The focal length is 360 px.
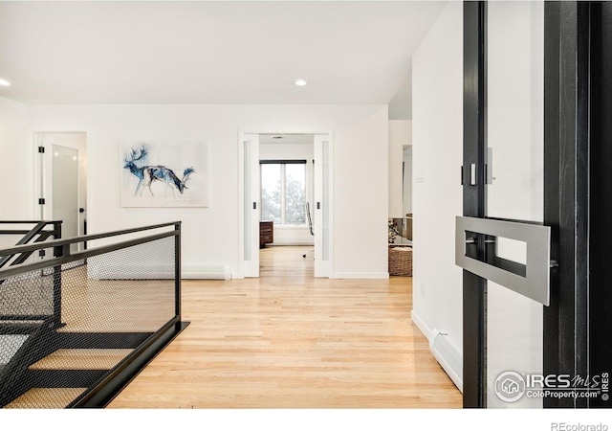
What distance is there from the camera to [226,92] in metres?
4.39

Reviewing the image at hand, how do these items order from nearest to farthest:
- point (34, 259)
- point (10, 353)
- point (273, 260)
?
point (10, 353), point (34, 259), point (273, 260)

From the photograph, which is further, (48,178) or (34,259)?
(48,178)

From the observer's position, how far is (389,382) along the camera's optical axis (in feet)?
6.72

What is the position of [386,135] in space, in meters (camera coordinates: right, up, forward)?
(1.11, 1.10, 4.97)

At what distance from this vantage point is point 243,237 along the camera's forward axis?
16.5ft

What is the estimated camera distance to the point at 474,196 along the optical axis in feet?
3.46

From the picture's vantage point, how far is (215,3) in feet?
7.82

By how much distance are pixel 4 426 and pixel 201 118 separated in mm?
4828

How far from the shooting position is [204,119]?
16.3 ft

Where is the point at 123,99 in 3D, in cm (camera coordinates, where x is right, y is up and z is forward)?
(-236, 150, 468)

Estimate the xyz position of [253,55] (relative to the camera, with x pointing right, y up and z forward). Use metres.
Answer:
(-0.47, 1.43, 3.23)

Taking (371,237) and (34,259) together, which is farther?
(371,237)

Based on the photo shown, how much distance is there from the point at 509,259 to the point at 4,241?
4.01m

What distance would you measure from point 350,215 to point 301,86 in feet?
5.96

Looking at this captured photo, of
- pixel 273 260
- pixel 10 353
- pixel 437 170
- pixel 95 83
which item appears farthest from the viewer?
pixel 273 260

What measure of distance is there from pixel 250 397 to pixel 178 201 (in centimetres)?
358

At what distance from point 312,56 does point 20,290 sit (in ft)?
9.10

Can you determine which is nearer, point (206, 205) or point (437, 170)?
point (437, 170)

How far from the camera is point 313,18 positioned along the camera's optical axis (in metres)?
2.57

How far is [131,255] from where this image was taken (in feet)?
7.51

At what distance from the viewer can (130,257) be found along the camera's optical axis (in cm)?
228

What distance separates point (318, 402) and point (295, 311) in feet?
5.21
